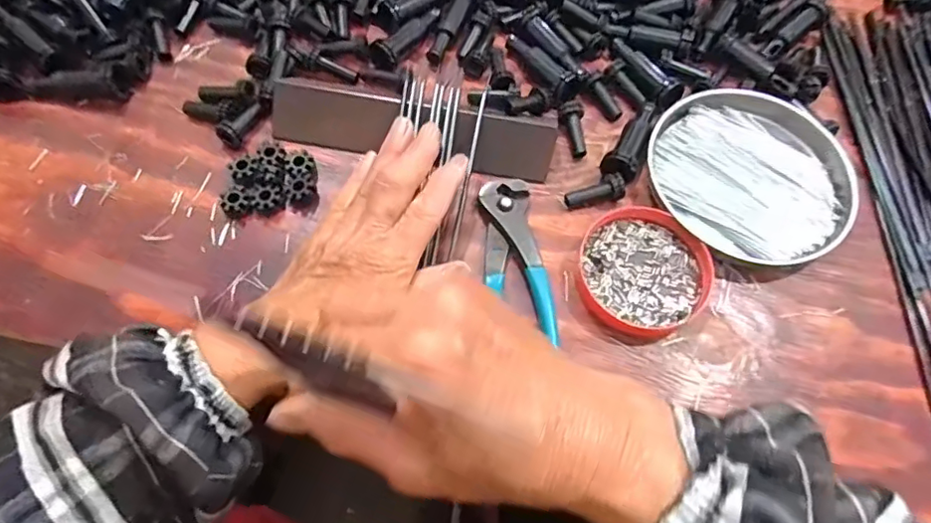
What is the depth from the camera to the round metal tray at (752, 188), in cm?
37.8
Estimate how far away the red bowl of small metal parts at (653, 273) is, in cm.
34.5
